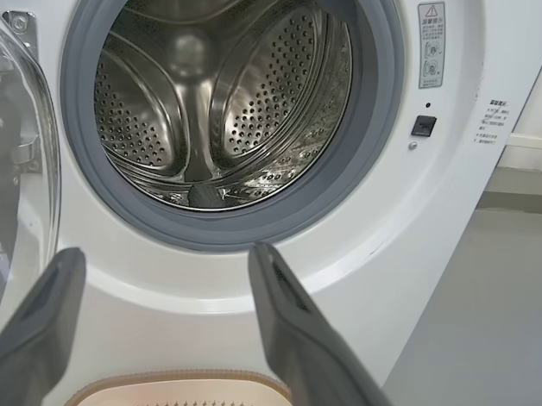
Comparing the point at [421, 262] and the point at [136, 110], the smaller distance from the camera belongs to the point at [421, 262].
The point at [238, 325] appears at a camera distance of 531 mm.
Of the point at [382, 225] and the point at [275, 46], the one in front from the camera's view is the point at [382, 225].
The point at [318, 214] lies at roughly 502 mm from the camera.
A straight line from the point at [186, 287] to the point at [136, 110] would be 322 mm long.
